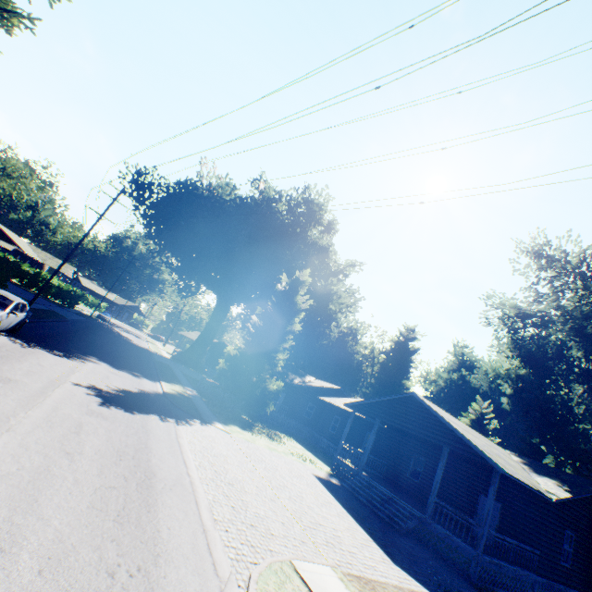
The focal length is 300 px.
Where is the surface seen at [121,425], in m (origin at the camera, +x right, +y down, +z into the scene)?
(-5.66, 4.22, 9.60)

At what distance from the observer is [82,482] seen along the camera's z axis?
579cm

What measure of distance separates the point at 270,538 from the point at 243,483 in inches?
115

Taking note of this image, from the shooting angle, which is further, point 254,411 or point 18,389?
point 254,411

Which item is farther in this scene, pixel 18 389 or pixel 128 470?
pixel 18 389

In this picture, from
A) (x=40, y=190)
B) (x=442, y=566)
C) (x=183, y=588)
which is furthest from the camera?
(x=40, y=190)

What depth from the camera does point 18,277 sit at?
41688 millimetres

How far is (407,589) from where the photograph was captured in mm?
8430

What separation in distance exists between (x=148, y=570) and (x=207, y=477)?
4629mm

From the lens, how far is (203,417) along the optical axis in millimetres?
16484

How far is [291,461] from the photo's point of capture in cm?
1744

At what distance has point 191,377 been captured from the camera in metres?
34.8

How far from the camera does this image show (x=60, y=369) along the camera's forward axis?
12273 millimetres

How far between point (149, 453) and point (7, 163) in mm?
94464

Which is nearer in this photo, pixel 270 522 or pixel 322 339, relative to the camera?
pixel 270 522

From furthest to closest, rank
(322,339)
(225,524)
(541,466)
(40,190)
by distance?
1. (40,190)
2. (322,339)
3. (541,466)
4. (225,524)

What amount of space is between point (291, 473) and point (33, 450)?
11548 millimetres

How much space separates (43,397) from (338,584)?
936 centimetres

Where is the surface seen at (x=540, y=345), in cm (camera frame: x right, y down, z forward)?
(2052, 415, 2483)

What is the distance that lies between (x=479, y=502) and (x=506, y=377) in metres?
14.8

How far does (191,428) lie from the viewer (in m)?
13.2

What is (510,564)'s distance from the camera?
13.1 m

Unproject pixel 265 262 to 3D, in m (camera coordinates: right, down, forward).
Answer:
(-4.53, -5.09, 44.59)
